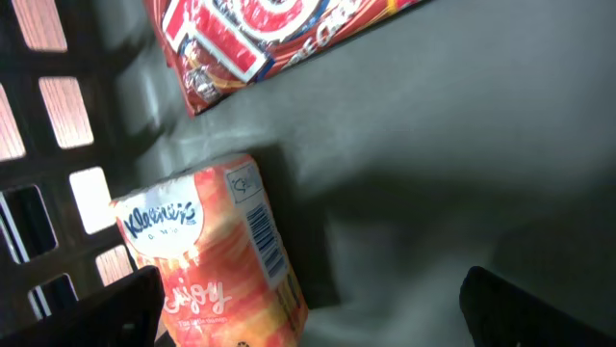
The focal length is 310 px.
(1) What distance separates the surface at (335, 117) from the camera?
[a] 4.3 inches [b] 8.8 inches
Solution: a
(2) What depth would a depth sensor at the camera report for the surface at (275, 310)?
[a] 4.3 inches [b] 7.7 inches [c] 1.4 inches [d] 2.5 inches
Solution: a
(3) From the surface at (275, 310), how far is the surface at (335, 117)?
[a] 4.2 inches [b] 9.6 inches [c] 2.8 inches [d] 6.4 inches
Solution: c
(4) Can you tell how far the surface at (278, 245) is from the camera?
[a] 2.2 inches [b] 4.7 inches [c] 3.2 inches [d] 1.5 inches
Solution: b
